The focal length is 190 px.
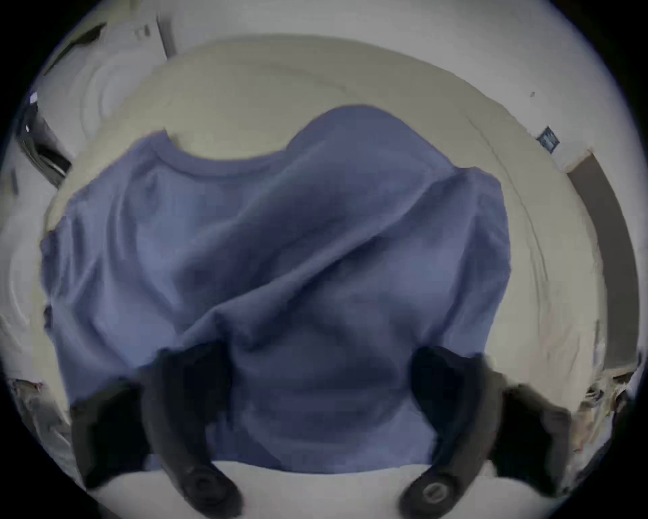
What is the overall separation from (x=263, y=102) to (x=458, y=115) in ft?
0.90

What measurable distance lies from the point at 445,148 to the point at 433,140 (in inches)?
0.56

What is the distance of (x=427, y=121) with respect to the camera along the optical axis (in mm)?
153

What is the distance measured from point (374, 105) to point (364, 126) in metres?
0.04

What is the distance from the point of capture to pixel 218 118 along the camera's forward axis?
12.2 cm

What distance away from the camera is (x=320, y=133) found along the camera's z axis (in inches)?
5.01

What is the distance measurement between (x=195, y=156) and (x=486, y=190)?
261mm

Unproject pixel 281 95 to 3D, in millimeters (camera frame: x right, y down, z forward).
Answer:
(-42, -161, 138)

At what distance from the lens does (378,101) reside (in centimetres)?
15.1

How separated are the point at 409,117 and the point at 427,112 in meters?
0.05

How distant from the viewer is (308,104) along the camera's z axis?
135mm

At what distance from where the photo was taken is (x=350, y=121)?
0.13 m

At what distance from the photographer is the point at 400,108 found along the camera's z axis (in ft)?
0.50

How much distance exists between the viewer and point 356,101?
14.5cm

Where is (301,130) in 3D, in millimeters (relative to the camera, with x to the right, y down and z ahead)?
(-18, -101, 127)

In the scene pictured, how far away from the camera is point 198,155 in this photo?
11.0 cm

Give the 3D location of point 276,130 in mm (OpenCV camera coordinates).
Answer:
(-36, -99, 121)

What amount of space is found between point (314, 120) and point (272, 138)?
0.129 ft
